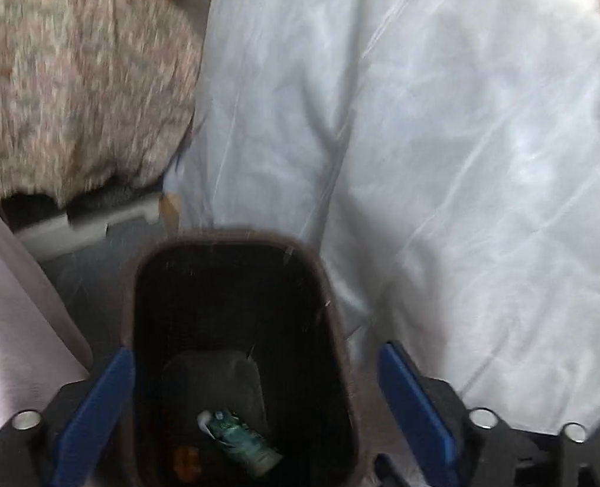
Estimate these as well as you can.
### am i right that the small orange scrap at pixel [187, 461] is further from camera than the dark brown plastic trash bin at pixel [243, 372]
nope

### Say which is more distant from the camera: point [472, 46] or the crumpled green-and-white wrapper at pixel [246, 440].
crumpled green-and-white wrapper at pixel [246, 440]

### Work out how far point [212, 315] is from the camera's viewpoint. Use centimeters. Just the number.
50.1

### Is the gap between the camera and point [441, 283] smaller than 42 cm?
yep

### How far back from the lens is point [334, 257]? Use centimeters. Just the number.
43.1

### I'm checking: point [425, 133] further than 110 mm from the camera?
yep

